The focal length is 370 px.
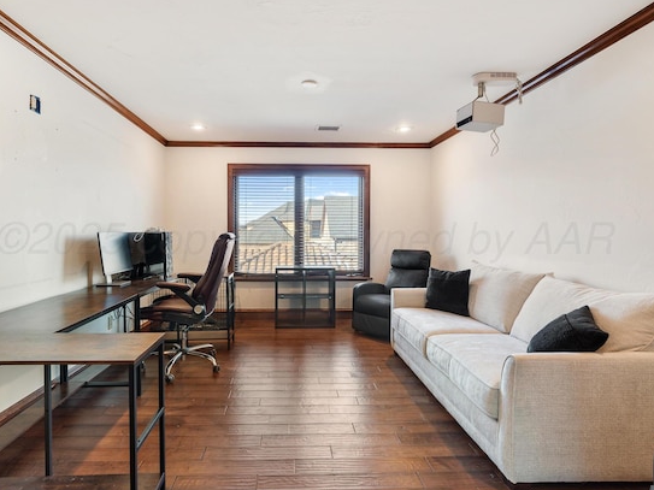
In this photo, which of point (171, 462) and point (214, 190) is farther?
point (214, 190)

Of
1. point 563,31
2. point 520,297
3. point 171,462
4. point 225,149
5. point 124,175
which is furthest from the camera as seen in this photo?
point 225,149

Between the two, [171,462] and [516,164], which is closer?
[171,462]

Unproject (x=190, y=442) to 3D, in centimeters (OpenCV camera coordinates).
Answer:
(-82, 119, 219)

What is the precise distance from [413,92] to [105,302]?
314 centimetres

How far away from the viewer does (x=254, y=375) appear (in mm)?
3222

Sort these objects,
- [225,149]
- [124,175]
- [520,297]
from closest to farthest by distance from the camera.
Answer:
[520,297], [124,175], [225,149]

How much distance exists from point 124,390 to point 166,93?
2.64 metres

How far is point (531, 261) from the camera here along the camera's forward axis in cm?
336

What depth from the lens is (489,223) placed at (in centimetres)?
404

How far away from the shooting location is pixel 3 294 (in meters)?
2.18

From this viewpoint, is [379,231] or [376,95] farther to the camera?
[379,231]

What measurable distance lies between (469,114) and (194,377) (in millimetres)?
3274

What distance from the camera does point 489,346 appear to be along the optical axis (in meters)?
2.52

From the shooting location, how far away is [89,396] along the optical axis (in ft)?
9.02

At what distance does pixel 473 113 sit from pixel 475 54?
55cm

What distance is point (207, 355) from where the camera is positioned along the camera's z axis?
3386 mm

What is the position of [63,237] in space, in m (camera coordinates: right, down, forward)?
(-2.09, -0.06, 2.81)

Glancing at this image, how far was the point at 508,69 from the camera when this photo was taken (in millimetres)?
3014

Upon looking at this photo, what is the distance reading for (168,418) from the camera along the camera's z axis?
245cm

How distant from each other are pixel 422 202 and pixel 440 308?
2354 millimetres

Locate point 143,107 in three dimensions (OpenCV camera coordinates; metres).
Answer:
(-1.92, -1.44, 3.75)

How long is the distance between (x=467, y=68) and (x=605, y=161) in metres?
1.19
